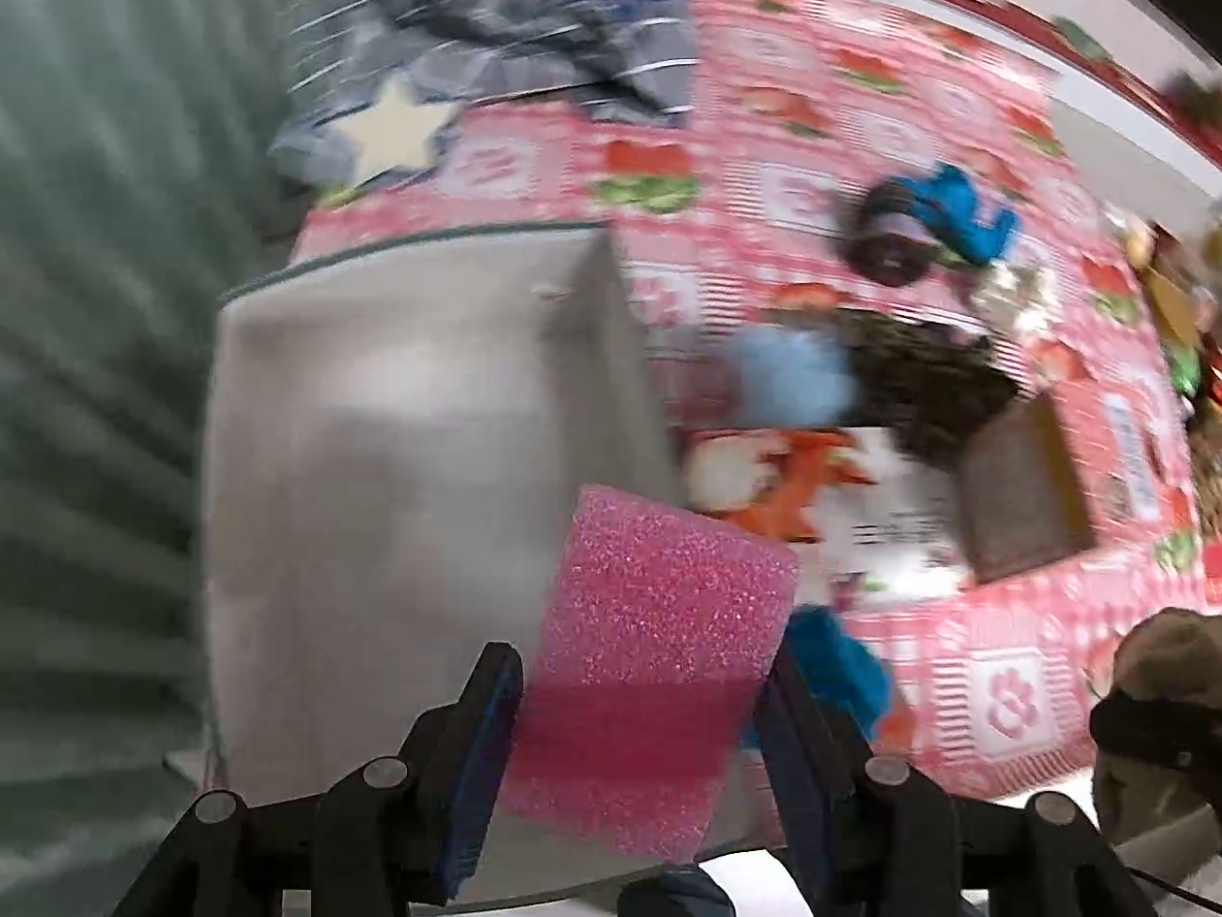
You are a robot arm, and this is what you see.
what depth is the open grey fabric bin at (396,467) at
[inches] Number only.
12.3
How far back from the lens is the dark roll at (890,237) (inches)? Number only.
14.1
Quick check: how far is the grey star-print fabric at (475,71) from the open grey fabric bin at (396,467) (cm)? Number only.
32.0
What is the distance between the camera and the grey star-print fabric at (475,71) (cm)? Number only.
36.1
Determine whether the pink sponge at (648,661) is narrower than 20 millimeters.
no
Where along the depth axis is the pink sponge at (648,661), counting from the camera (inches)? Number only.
4.6
